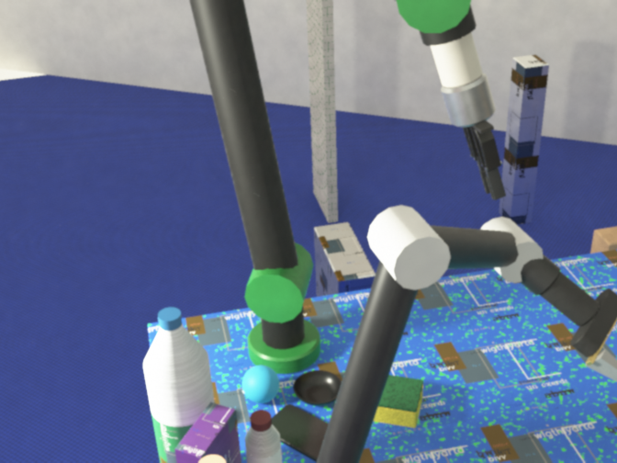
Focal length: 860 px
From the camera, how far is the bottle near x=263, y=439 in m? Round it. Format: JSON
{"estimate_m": 1.2}
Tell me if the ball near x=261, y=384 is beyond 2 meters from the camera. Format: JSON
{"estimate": false}
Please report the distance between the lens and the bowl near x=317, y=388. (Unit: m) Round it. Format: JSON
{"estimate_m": 1.4}
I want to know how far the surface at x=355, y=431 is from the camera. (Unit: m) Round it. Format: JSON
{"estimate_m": 1.0}
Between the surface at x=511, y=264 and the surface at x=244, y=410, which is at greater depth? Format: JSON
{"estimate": "surface at x=244, y=410"}
